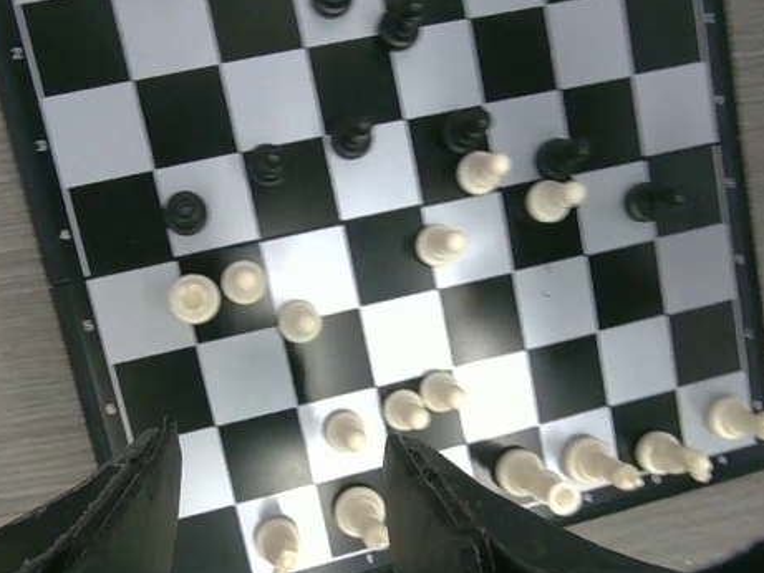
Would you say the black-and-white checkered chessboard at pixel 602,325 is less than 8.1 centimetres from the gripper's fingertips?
No.
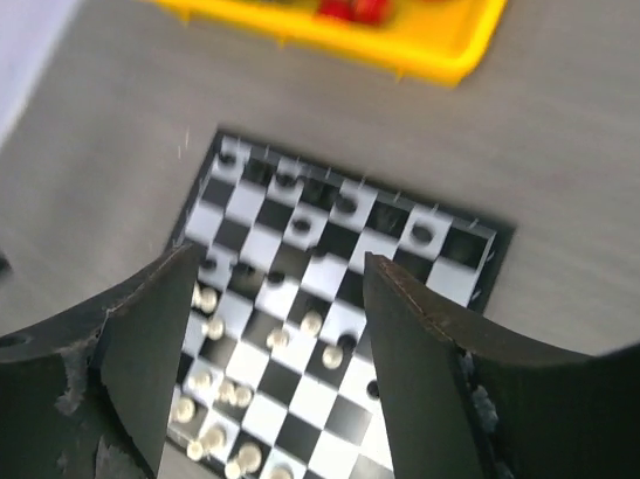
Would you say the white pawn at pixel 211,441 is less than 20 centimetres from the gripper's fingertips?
No.
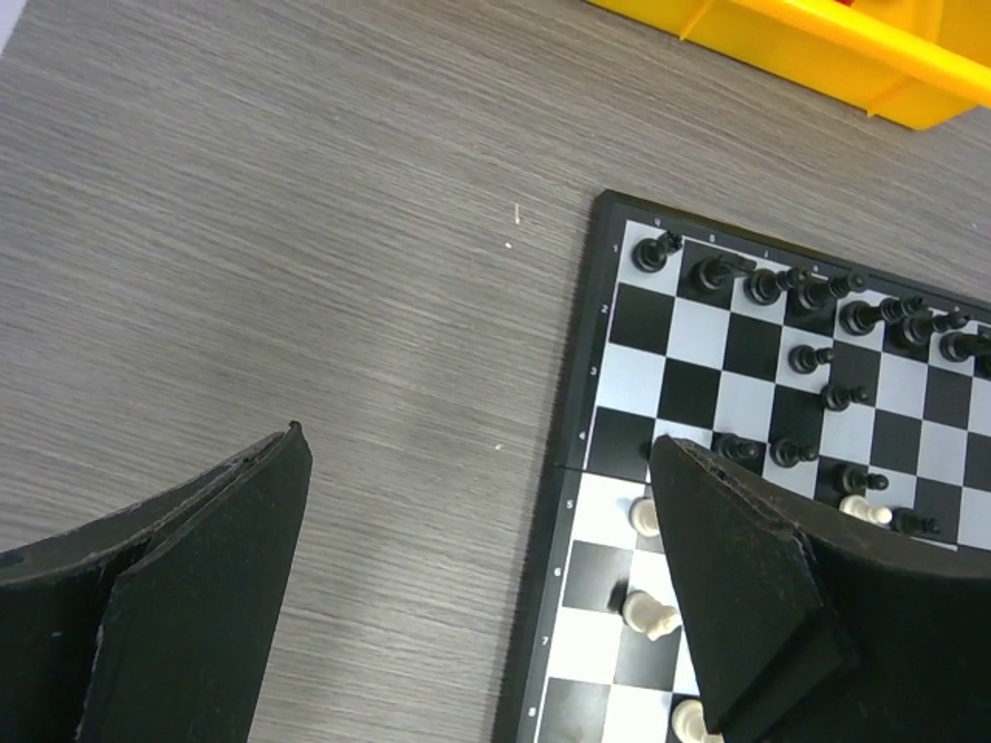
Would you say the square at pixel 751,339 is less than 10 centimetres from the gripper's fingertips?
No.
